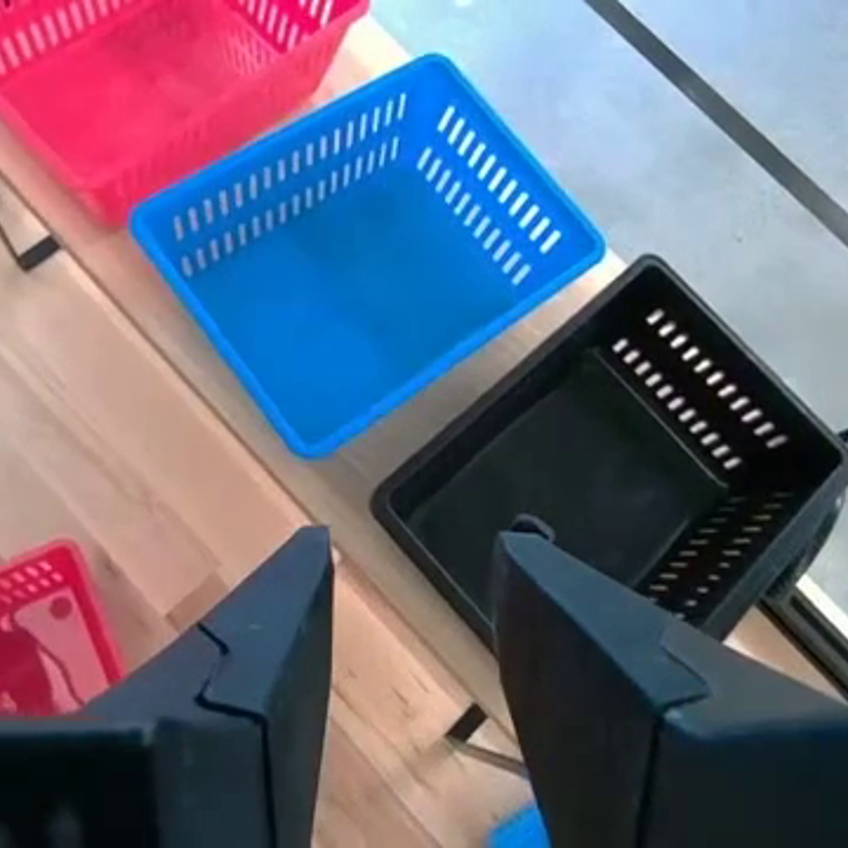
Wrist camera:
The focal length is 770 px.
Toward which side of the frame must the black basket near (641, 446) be moved to get to the red basket near (133, 85)? Say left or right. Return JSON.
=> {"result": "left"}
Which way, left or right, should the blue basket near (363, 243) be dragged across the image to reach the red basket near (133, 85)? Return JSON.
=> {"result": "left"}
Quick one: in the image, is the black basket near (641, 446) down or up from the blue basket near (363, 243)? Return JSON.
=> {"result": "down"}
The gripper should line up with the red basket near (133, 85). Does that mean moving down or up in the image? Return JSON.
=> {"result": "up"}
